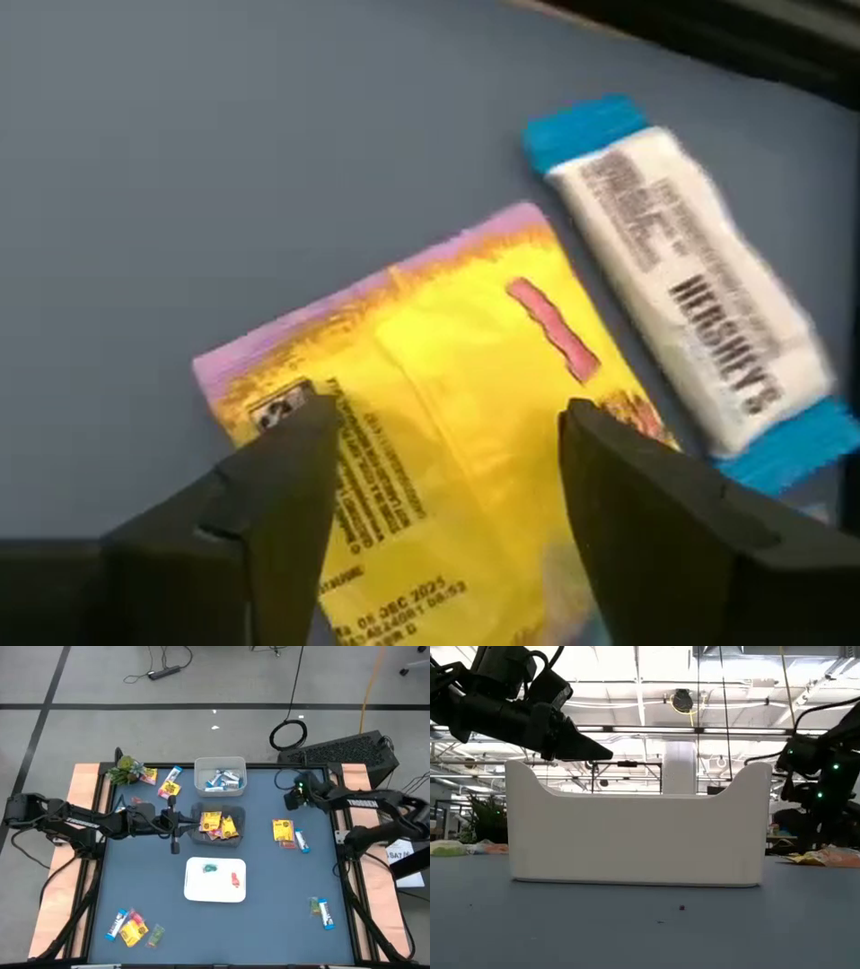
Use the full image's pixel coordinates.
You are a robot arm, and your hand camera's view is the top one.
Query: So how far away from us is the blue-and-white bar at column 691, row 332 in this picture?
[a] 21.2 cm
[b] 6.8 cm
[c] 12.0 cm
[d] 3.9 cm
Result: [c]
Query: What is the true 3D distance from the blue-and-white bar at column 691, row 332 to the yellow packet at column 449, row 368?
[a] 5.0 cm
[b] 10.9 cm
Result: [a]
